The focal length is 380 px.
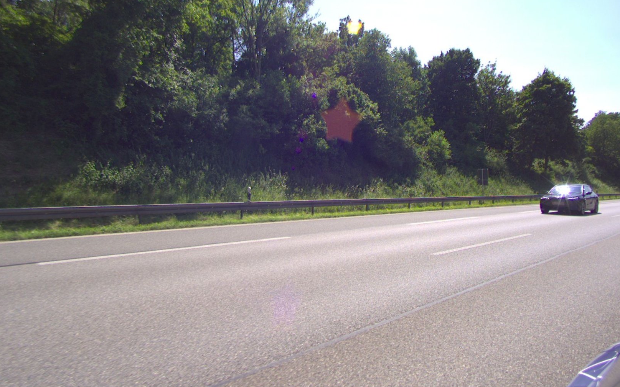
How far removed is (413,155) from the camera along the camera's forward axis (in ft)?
111

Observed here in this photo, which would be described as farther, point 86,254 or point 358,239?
point 358,239

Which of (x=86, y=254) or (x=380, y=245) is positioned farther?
(x=380, y=245)

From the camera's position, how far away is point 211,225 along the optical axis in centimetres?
1322

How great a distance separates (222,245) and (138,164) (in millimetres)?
9850

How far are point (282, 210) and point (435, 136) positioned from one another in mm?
25528

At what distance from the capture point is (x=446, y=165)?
38.1m

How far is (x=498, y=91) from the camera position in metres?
56.6

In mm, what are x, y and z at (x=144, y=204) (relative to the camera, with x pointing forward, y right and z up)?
(15082, -6727, -437)

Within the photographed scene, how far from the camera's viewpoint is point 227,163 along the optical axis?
822 inches

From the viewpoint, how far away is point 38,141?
51.7 ft

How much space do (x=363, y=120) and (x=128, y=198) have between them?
1791 cm

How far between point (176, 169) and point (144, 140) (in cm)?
244

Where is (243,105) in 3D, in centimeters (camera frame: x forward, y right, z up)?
(2185, -390, 492)

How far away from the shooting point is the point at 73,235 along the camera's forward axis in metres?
10.2

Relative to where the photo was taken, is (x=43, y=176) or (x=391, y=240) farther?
(x=43, y=176)

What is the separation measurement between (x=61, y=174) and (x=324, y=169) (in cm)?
1645

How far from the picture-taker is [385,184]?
28.2 m

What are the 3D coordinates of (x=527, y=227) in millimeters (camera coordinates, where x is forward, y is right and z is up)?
(14175, 7728, -1143)

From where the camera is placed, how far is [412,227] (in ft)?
44.1

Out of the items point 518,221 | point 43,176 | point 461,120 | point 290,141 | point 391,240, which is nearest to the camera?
point 391,240

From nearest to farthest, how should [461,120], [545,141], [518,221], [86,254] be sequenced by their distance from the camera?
[86,254] → [518,221] → [461,120] → [545,141]

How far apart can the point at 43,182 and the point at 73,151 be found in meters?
2.40
